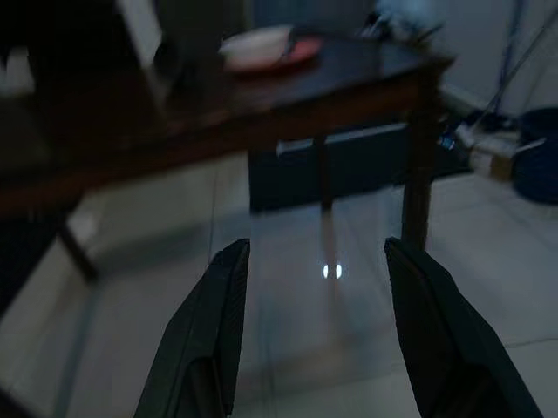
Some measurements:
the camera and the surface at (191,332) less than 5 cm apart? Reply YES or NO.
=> NO
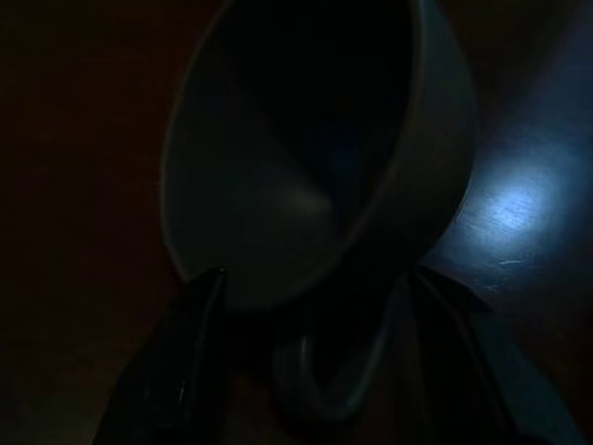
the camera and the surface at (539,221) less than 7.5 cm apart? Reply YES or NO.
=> NO
